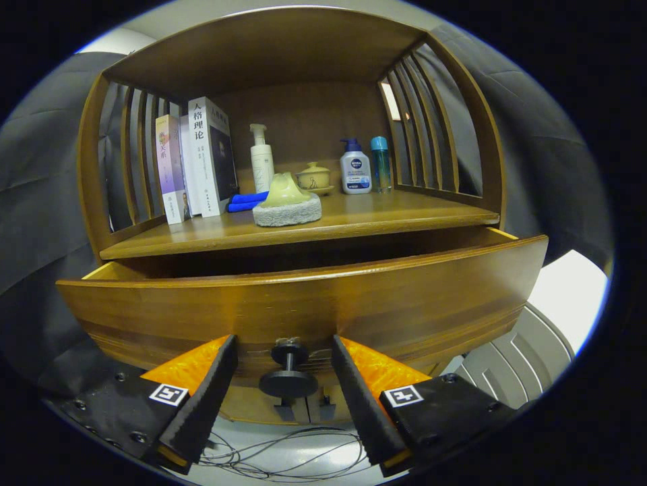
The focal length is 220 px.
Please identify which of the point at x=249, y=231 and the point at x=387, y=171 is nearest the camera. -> The point at x=249, y=231.
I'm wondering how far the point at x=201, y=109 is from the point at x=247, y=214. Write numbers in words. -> Twenty-five centimetres.
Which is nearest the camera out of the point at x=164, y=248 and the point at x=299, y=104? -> The point at x=164, y=248.
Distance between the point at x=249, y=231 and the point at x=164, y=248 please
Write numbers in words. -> Ten centimetres.
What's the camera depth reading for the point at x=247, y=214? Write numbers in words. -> Thirty-one centimetres.
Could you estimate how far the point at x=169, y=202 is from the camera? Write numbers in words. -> Thirty-one centimetres.
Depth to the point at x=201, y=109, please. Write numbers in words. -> Twenty-eight centimetres.
